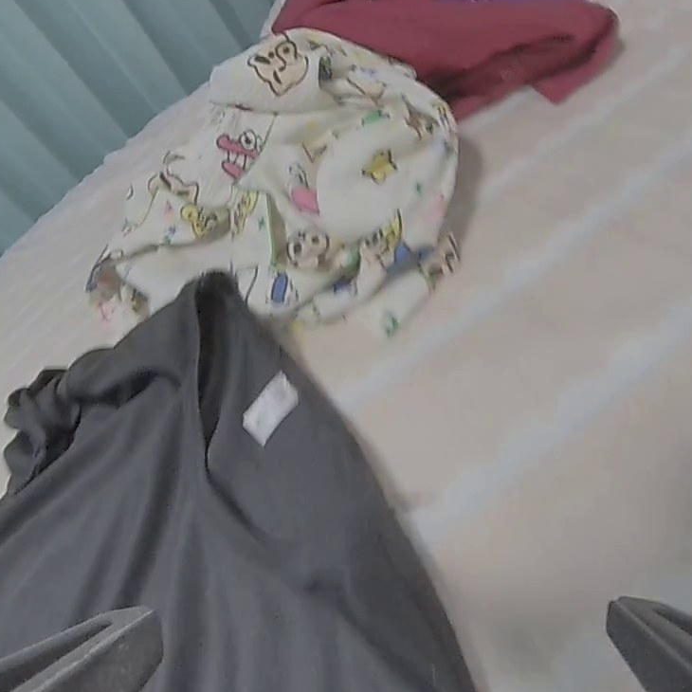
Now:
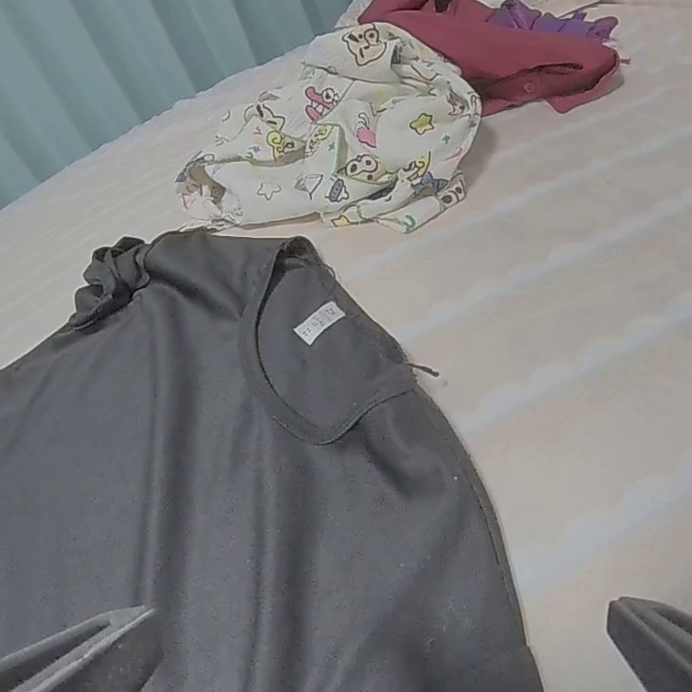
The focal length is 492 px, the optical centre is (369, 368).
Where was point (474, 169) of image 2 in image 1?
[463, 212]
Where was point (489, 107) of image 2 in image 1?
[461, 111]
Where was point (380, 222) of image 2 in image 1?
[349, 324]
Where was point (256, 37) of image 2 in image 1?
[179, 64]
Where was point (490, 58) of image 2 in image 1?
[450, 47]
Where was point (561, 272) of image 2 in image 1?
[638, 393]
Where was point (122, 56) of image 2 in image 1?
[44, 117]
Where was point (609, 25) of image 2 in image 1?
out of view
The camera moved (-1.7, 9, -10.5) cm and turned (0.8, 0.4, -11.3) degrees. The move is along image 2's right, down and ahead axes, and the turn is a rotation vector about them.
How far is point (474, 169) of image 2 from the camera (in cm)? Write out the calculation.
Same point in image 1: (463, 212)
Lens distortion: too large to triangulate
Estimated depth ~ 39.9 cm
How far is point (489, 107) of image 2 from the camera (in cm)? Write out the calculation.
Same point in image 1: (461, 111)
Lens distortion: too large to triangulate
Estimated depth ~ 47.0 cm
